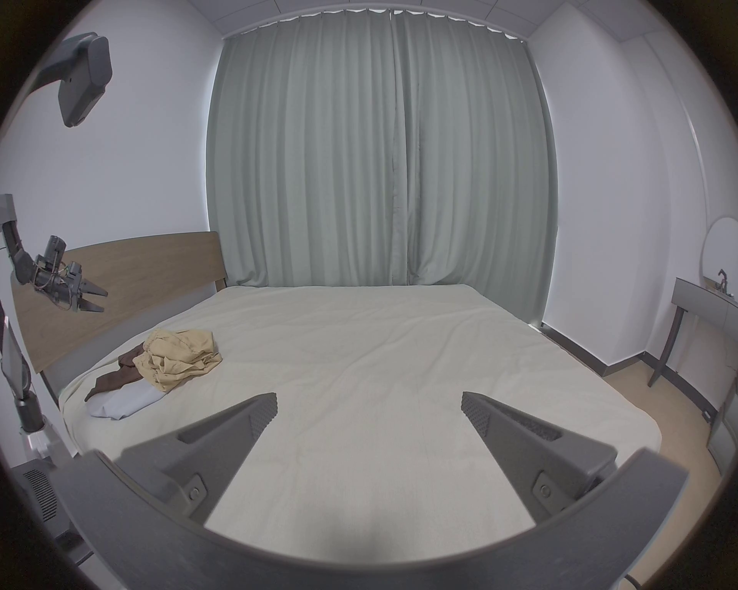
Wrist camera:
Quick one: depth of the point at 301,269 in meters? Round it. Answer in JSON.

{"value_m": 1.47}

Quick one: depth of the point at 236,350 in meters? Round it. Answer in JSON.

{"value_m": 0.63}

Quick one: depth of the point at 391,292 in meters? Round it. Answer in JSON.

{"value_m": 1.29}

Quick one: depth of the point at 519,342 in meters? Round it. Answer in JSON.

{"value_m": 0.64}

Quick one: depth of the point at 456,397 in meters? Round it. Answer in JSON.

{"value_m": 0.43}

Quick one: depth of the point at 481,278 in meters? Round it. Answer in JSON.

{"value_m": 1.43}

